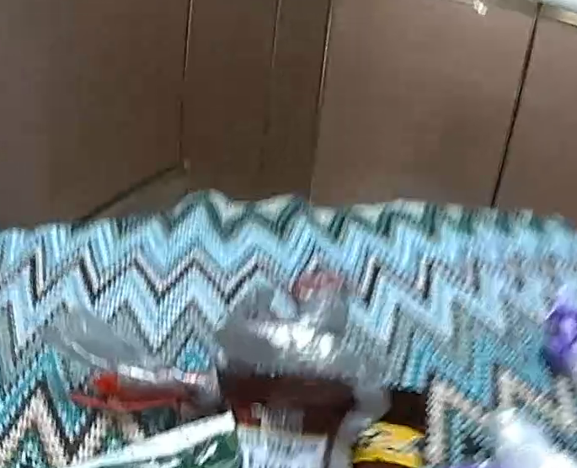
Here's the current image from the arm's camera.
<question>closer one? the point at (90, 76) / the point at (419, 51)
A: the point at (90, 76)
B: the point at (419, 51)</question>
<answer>A</answer>
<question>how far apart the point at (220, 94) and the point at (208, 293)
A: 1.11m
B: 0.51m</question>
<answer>B</answer>
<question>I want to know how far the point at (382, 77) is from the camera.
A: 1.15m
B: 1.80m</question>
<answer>A</answer>
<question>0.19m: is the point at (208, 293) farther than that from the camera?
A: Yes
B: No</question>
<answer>A</answer>
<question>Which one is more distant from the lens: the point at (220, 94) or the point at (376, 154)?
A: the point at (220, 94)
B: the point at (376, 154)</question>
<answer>B</answer>
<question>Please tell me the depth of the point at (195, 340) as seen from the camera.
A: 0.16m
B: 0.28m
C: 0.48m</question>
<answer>B</answer>
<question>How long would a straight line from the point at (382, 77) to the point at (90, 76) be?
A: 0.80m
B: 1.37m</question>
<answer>A</answer>
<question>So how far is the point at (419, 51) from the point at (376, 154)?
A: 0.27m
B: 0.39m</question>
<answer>A</answer>
